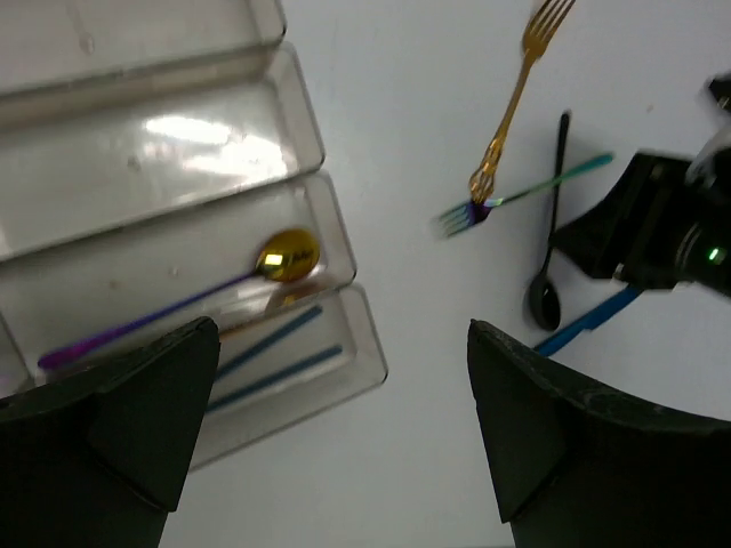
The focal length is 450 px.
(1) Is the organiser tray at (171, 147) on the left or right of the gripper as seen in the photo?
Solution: left
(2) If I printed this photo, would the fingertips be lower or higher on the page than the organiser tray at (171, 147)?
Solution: lower
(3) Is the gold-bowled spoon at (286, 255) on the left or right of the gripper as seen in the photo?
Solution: left
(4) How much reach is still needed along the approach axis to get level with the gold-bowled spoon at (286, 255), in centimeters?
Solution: about 14.7 cm
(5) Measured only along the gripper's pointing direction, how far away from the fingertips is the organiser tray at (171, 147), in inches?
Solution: about 7.4 in
